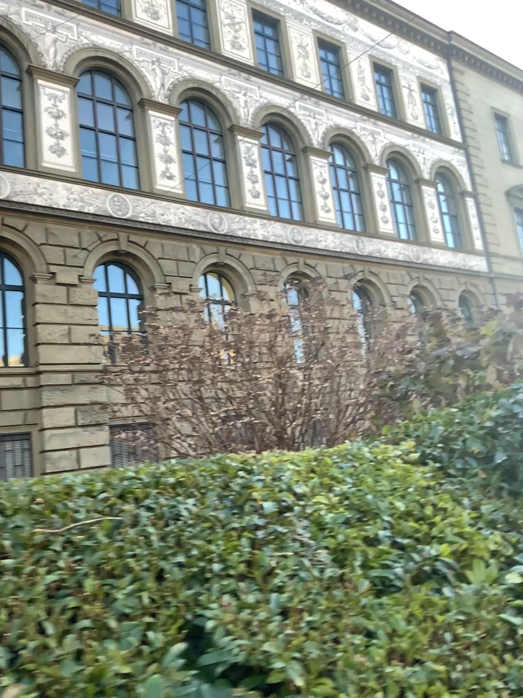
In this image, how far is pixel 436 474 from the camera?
2.28m

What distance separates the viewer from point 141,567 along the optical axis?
4.49 ft

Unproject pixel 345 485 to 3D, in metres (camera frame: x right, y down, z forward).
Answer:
(0.30, 0.50, 2.01)

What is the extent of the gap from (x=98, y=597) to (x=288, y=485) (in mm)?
843

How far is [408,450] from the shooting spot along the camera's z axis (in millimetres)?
2490

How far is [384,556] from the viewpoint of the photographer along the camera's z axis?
1618 millimetres

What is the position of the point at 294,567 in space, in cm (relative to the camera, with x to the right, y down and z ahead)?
(9, 58, 148)

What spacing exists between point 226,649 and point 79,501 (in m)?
0.66

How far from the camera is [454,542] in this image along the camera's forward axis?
1.77 m

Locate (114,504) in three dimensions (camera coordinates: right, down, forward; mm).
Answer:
(-417, 466, 1650)

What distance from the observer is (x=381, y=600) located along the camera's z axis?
1.40 meters

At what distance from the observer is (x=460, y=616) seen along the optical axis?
4.67ft

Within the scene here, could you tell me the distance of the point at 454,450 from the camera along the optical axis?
7.99 feet

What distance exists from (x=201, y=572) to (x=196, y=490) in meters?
0.44

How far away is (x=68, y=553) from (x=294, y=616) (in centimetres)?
55

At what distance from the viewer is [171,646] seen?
3.72 feet
